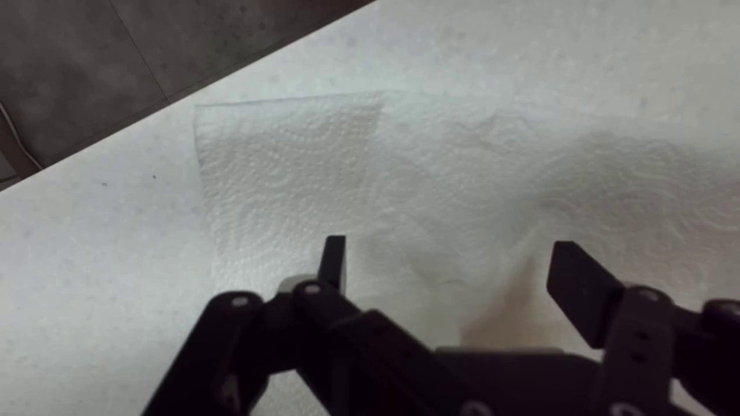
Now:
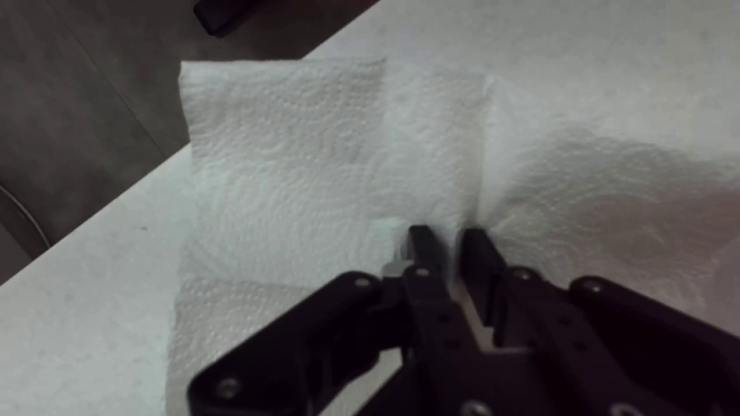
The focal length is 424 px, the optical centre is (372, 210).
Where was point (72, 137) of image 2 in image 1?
[48, 24]
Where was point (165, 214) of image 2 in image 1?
[126, 175]
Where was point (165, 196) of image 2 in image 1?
[127, 159]
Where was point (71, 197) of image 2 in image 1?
[43, 88]
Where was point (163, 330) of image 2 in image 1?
[116, 276]
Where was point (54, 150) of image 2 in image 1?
[26, 34]
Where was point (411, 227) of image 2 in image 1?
moved
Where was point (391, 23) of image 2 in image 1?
[364, 38]
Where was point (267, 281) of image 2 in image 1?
[217, 251]
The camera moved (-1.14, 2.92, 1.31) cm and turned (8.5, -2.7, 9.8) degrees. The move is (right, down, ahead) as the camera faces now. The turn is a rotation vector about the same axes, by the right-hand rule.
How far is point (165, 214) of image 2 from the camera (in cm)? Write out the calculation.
In image 1: (126, 175)
Lens distortion: small
With the camera's turn undone = (126, 175) rotated by (-8.5, 2.7, -9.8) degrees = (154, 278)
Parallax in y = 278 − 214 = 64 px
Pixels from centre = 278 − 210 = 68 px
Depth = (focal length × move down − pixels from centre × move ahead) / parallax = (424 × 2.92 − 68 × 1.31) / 64 = (1238.08 − 89.08) / 64 = 1149 / 64 = 18.0 cm
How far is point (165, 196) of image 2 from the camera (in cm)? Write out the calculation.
In image 1: (127, 159)
Lens distortion: small
With the camera's turn undone = (127, 159) rotated by (-8.5, 2.7, -9.8) degrees = (153, 262)
Parallax in y = 262 − 196 = 66 px
Pixels from centre = 262 − 210 = 52 px
Depth = (focal length × move down − pixels from centre × move ahead) / parallax = (424 × 2.92 − 52 × 1.31) / 66 = (1238.08 − 68.12) / 66 = 1169.96 / 66 = 17.7 cm
